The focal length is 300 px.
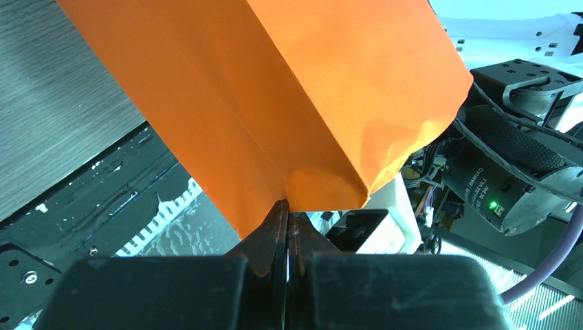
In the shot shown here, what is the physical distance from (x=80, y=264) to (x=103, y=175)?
1.017 ft

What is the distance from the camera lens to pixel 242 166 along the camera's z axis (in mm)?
135

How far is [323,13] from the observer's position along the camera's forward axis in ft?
0.373

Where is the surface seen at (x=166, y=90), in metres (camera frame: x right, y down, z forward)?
(-0.059, -0.036, 0.140)

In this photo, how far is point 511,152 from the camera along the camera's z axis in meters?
0.178

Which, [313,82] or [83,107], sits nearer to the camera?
[313,82]

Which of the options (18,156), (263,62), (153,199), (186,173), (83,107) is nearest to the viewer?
(263,62)

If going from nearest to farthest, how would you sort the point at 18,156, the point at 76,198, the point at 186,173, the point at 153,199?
the point at 18,156 < the point at 76,198 < the point at 153,199 < the point at 186,173

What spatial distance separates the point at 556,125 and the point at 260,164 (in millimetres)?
271

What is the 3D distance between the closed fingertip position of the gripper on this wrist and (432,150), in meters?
0.127

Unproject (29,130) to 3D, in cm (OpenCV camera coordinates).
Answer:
(-21.0, -2.9, 23.5)

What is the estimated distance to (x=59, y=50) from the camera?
0.232 metres

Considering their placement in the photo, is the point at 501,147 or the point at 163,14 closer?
the point at 163,14

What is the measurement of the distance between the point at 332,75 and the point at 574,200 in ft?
0.548

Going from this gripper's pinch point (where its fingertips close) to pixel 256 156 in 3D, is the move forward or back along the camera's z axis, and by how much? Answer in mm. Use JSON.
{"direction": "back", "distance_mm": 22}

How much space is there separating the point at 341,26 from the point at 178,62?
0.070 meters

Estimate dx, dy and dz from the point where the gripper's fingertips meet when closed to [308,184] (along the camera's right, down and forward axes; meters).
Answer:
(0.009, -0.011, -0.031)

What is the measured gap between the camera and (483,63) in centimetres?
40.4

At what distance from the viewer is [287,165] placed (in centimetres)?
12.1

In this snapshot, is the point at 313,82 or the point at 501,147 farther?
the point at 501,147

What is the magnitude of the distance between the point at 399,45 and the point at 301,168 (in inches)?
2.86

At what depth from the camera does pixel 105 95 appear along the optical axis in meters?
0.271

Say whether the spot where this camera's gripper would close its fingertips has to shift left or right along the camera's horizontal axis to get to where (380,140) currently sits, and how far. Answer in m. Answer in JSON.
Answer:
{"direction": "right", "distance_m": 0.037}

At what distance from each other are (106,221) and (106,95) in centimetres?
13.3

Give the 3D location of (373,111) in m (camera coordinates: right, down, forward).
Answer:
(0.032, -0.022, 0.117)

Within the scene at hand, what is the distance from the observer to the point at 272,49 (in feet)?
0.337

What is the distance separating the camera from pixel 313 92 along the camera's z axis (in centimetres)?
10.6
